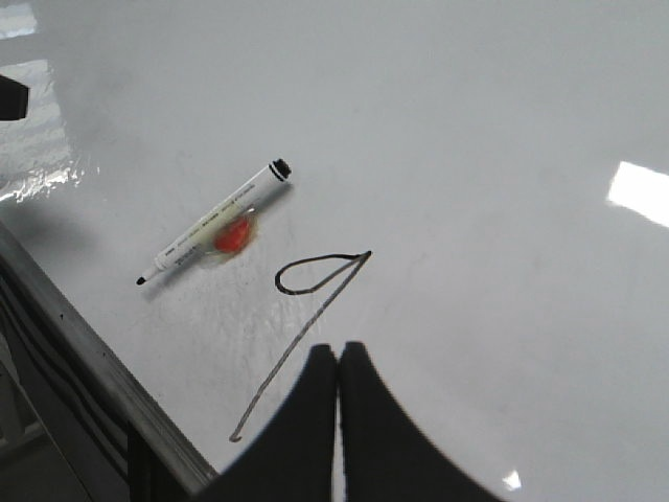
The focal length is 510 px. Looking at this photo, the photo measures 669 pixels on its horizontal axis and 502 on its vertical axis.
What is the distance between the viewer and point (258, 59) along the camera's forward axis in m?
0.433

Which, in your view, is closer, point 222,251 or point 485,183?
point 485,183

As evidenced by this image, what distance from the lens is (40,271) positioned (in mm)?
449

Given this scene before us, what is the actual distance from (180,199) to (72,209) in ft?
0.408

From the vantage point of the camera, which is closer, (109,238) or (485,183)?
(485,183)

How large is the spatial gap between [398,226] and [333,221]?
0.047 meters

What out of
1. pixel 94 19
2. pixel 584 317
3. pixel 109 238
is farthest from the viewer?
pixel 94 19

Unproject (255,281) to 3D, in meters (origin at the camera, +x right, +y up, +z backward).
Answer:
(-0.058, -0.029, -0.354)

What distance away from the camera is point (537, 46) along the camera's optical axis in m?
0.325

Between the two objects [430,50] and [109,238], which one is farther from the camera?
[109,238]

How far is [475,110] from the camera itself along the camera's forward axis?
328 millimetres

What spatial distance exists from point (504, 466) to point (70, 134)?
0.481 m

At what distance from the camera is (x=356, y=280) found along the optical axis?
12.66 inches

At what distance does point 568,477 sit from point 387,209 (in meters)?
0.175

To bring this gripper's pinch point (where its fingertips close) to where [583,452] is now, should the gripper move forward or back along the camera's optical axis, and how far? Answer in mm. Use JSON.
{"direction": "forward", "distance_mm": 123}

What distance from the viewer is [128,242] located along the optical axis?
42.1 cm

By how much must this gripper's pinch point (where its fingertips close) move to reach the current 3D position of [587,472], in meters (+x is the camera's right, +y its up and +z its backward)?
(0.113, -0.074, -0.119)

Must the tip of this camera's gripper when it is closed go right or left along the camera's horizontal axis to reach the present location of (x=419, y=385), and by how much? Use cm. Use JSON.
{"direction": "right", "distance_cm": 4.4}

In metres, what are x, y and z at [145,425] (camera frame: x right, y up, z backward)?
(-0.128, -0.123, -0.342)

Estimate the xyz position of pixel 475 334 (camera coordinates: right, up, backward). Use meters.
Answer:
(0.074, -0.051, -0.279)

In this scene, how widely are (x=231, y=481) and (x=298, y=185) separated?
0.311 meters

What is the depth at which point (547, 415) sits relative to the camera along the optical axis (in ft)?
0.825

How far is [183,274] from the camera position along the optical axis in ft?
1.259

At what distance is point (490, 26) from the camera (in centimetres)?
34.4

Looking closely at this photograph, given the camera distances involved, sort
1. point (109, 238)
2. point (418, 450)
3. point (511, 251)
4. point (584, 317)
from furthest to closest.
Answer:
point (109, 238)
point (511, 251)
point (584, 317)
point (418, 450)

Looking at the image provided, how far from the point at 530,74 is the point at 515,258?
0.120 metres

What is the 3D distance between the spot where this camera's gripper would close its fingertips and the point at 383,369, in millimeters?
184
